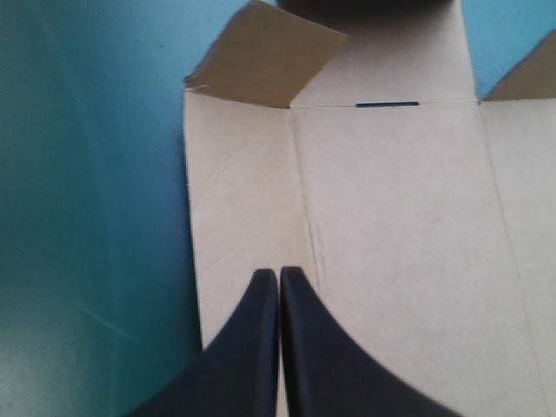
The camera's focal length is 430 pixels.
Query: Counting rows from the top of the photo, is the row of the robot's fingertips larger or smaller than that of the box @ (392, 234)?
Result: larger
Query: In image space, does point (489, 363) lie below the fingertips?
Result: yes
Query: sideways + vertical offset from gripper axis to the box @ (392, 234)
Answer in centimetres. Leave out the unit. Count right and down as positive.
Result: [9.9, 9.3]
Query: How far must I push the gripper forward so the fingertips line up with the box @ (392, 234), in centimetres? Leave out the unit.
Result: 22.0
